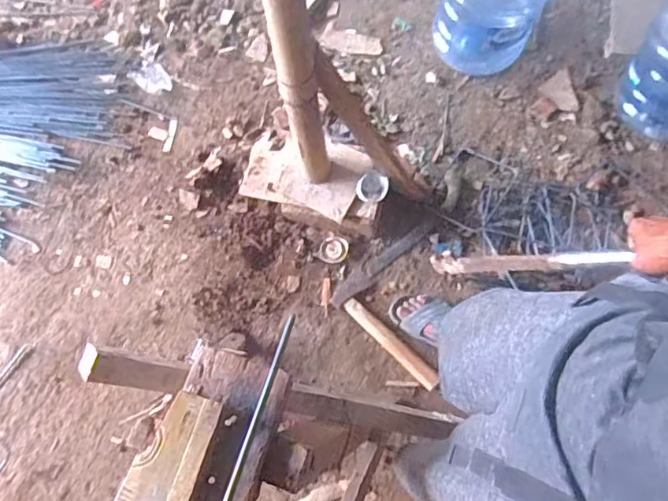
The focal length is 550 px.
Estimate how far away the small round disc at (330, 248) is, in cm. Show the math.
Edges: (317, 251), (349, 251)
True size ≈ 8.4 cm
Size in pixels = 349 - 317 = 32 px
Depth = focal length × true size / size in pixels = 550 × 8.4 / 32 = 144.4 cm
